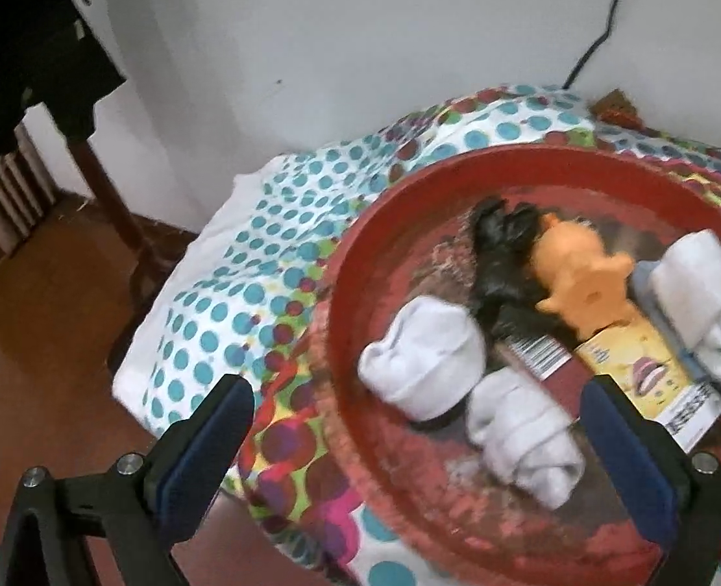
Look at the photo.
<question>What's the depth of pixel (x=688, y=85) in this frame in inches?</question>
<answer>Its depth is about 11 in.</answer>
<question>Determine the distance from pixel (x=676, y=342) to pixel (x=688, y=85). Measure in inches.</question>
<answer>~14 in</answer>
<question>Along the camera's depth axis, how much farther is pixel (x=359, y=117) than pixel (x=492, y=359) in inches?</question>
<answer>Around 14 in, I think.</answer>
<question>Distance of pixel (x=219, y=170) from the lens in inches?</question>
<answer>34 in, roughly.</answer>
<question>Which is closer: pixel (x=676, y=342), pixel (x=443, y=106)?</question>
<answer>Pixel (x=676, y=342) is the nearer one.</answer>
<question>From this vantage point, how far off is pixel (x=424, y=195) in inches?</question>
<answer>Close to 12 in.</answer>
